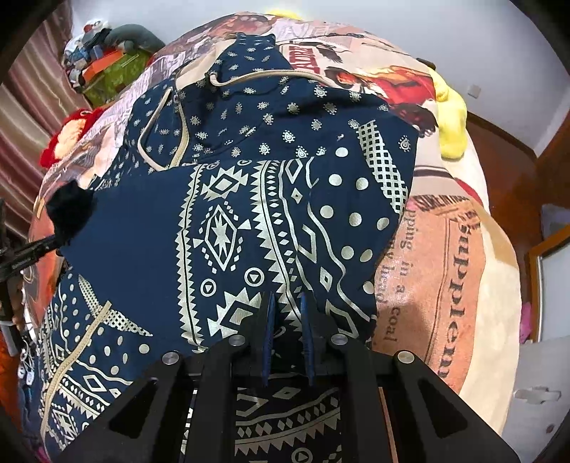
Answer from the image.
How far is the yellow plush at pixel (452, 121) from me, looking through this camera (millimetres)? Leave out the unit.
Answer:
204
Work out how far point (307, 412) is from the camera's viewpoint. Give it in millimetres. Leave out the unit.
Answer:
87
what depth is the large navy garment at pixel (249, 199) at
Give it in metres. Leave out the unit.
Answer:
0.138
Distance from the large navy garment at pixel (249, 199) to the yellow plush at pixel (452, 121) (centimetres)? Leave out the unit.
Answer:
29.7
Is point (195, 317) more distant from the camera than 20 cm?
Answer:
Nope
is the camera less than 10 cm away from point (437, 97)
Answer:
Nope
